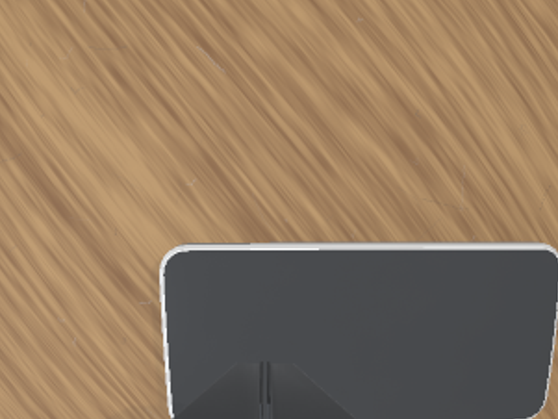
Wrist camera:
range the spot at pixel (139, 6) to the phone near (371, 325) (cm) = 15
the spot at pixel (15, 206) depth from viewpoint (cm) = 20
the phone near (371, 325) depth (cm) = 19
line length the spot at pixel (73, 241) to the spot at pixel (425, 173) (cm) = 14
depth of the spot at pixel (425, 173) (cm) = 20
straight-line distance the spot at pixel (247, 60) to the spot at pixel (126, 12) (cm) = 5
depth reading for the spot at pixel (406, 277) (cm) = 19
